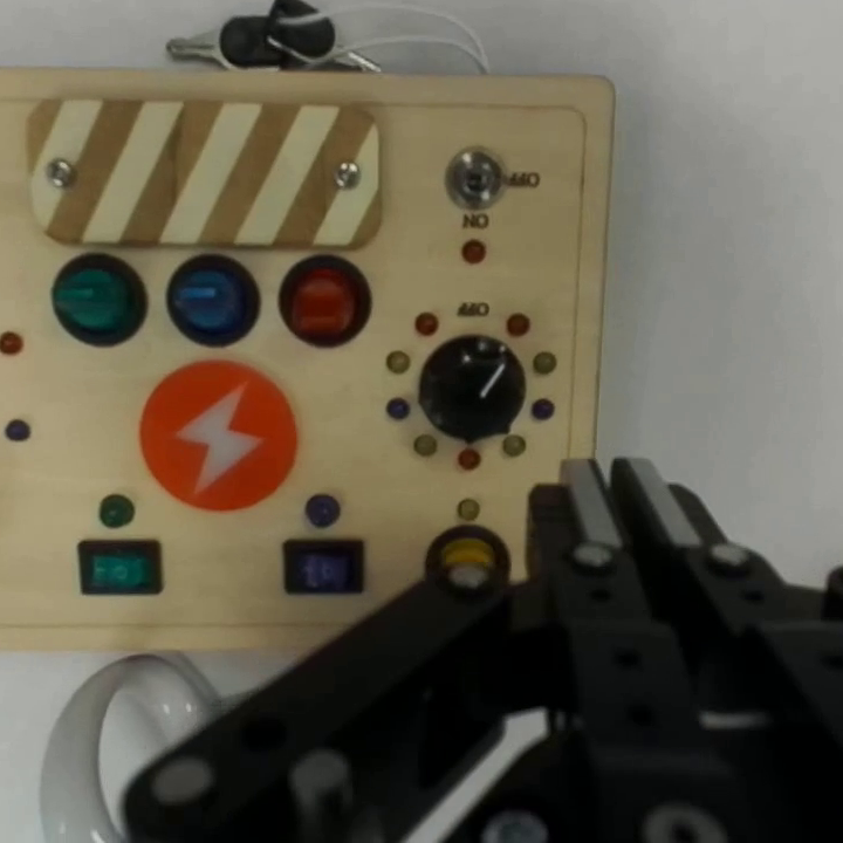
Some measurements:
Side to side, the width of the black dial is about 2.5 centimeters.
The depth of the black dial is 20.6 centimeters.
